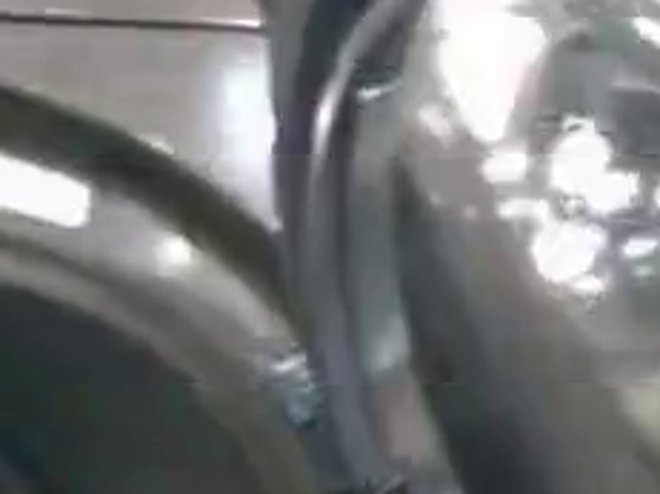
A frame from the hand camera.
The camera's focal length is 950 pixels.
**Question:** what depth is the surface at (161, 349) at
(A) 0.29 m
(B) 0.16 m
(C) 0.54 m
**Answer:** C

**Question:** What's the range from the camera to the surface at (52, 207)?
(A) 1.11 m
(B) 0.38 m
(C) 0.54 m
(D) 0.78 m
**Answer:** C

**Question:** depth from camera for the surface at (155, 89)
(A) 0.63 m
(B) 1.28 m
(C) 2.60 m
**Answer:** A

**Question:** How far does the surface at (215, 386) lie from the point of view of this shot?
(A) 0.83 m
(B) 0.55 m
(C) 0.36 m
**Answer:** B

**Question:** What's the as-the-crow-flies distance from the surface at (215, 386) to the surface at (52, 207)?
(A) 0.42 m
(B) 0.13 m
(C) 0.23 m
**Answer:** B

